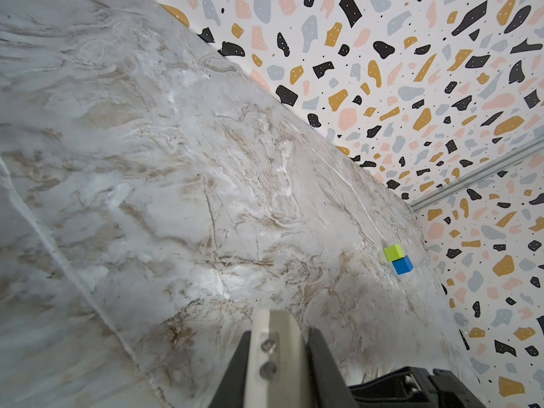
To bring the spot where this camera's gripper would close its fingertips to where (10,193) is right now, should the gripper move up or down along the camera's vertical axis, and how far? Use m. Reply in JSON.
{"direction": "up", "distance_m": 0.062}

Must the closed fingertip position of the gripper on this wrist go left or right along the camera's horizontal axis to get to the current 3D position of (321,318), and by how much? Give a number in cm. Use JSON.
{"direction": "right", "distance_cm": 6.7}

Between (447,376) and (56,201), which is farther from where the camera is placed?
(56,201)

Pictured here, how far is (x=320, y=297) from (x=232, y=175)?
8.24 inches

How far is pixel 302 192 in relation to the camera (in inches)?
16.70

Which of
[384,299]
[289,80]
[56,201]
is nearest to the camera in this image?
[56,201]

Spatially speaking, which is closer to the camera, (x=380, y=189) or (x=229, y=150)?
(x=229, y=150)

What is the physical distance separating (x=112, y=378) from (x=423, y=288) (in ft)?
2.217

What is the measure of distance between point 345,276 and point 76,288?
1.169ft

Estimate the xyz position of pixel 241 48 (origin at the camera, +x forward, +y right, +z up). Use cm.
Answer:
(49.2, -6.2, 30.0)

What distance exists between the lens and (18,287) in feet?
0.520

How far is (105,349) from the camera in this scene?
6.65 inches

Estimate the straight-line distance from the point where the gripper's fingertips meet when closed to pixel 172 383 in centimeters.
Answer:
14.8

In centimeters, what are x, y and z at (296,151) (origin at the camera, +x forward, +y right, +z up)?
(48.0, 5.2, 10.0)

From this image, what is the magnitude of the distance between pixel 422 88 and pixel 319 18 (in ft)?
0.985

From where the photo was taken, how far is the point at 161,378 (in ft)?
0.592

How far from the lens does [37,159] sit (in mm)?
199

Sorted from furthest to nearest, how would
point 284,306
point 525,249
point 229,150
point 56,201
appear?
point 525,249, point 229,150, point 284,306, point 56,201

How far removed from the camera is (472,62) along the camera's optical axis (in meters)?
0.509

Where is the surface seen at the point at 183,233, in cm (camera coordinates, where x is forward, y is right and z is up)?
(24.7, -9.4, -3.1)

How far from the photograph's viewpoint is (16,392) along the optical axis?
0.137 metres

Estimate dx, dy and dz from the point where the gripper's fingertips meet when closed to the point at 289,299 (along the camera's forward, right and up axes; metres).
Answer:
(0.202, 0.021, -0.062)

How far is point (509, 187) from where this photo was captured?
68.9 cm

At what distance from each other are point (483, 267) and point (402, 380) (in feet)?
2.401

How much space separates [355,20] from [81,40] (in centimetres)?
45.0

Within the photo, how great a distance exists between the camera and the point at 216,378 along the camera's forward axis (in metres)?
0.202

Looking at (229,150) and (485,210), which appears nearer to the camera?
(229,150)
